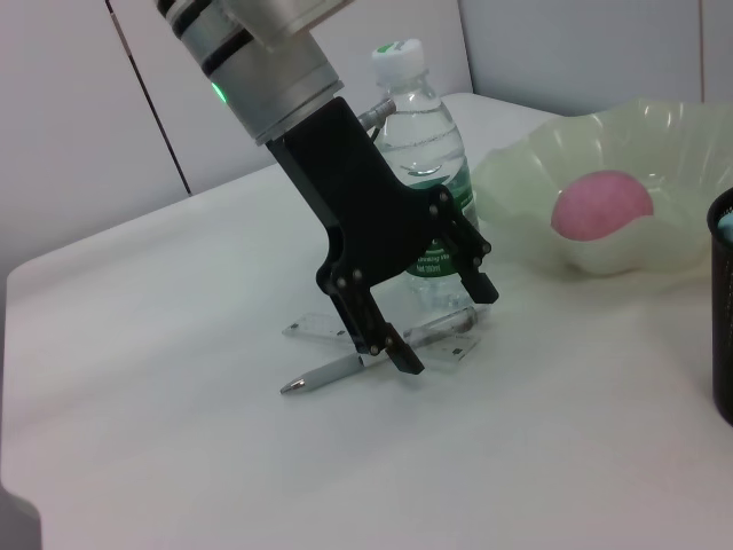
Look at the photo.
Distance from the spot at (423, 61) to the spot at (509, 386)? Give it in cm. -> 20.1
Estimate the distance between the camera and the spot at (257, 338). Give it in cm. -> 52.6
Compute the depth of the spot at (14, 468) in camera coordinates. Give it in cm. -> 46.1
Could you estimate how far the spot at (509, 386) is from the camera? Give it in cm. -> 40.8
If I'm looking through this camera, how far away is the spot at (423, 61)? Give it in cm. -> 41.9
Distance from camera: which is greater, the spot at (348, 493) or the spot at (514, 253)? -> spot at (514, 253)
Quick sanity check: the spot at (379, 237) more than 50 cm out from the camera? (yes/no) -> no
